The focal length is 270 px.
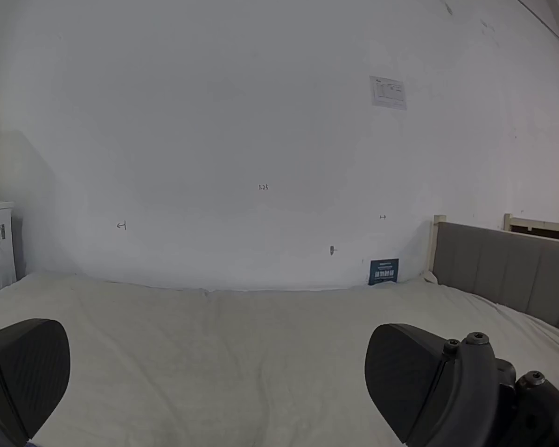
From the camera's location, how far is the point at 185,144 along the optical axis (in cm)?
106.6

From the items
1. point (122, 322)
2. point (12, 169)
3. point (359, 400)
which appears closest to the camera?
point (359, 400)

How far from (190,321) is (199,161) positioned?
0.665 m

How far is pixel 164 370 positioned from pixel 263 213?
0.775 metres

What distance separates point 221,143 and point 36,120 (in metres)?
1.019

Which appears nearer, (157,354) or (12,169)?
(157,354)

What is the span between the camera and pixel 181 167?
1.075m

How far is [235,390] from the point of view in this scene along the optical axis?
51.5 cm

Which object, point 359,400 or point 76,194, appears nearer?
point 359,400

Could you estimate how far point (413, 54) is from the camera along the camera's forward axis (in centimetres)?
124.2

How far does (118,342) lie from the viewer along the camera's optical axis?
584 mm

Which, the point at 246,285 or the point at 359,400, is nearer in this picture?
the point at 359,400

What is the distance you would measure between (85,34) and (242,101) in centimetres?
94.9

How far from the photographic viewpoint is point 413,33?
1.229 m

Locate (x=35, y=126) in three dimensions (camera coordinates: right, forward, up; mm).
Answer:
(-1227, 888, 477)

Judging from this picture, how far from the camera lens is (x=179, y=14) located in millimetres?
963

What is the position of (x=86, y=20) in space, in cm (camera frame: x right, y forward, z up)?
(-97.6, 85.0, 108.2)

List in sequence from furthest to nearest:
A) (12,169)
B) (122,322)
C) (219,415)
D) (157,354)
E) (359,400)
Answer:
(12,169), (122,322), (157,354), (359,400), (219,415)

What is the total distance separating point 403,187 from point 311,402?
3.701 feet

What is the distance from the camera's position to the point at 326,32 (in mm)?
1125

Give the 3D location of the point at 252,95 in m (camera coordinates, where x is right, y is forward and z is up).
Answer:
(-0.106, 1.096, 0.571)

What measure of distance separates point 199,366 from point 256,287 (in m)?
0.636

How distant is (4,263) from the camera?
0.769 meters
